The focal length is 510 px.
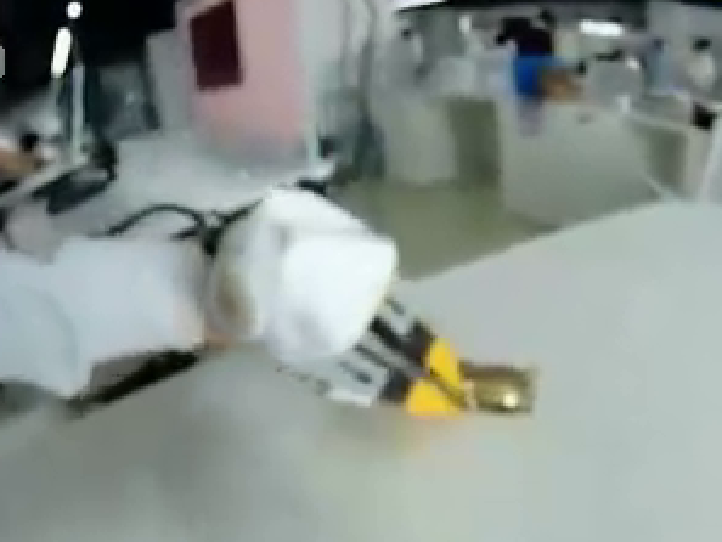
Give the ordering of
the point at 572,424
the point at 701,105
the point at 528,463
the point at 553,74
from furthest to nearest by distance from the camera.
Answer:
the point at 553,74, the point at 701,105, the point at 572,424, the point at 528,463

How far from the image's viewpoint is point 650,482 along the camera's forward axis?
269 mm

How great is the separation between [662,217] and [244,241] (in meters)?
0.766

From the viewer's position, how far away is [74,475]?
1.055 ft

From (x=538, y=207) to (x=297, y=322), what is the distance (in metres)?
2.704

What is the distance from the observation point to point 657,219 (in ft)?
2.417

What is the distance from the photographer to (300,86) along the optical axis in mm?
483

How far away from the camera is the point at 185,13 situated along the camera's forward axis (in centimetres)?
64.8

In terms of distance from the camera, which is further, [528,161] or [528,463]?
[528,161]

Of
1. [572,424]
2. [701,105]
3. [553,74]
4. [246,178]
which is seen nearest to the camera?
[572,424]

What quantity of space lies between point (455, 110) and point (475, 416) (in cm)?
312.8

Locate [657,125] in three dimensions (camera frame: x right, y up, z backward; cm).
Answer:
(133.9, 74.3, -203.1)

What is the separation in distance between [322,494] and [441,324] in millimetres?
222

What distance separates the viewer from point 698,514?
23.9 cm

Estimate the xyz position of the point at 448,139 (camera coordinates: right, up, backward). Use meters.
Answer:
(0.577, 0.882, -3.319)

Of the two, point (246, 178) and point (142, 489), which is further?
point (246, 178)

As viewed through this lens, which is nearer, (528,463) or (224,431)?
(528,463)

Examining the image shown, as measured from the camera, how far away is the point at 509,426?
13.09 inches

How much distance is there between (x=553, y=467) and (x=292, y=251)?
21.1 cm

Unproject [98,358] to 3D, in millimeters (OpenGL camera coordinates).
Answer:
(-148, -44, -263)

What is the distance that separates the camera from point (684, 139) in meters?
2.027

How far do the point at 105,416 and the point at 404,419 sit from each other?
9.94 inches

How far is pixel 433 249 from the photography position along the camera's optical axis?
250.7 centimetres
